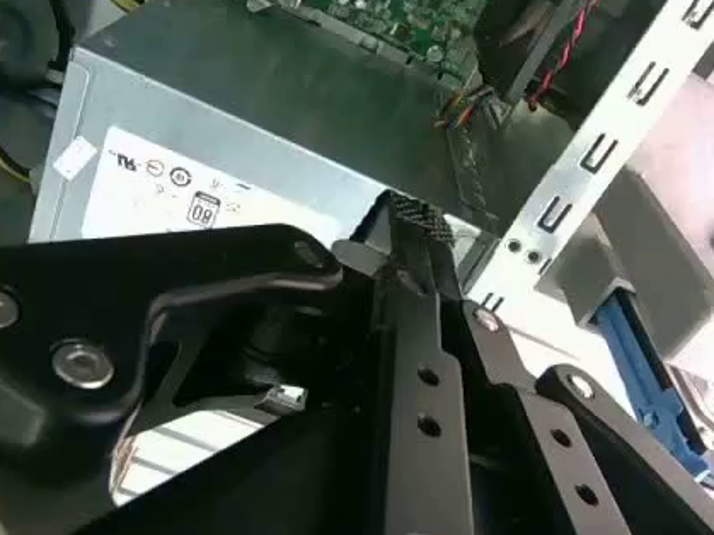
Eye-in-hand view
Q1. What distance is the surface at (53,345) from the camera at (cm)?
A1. ~7.3cm.

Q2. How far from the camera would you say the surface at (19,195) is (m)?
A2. ~0.285m.

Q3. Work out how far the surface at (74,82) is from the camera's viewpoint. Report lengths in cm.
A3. ~20.0cm.

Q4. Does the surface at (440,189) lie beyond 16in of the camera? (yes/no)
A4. No.

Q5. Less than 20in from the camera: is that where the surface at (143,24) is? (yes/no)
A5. Yes.

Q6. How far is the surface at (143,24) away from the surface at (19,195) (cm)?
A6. ~10.3cm.

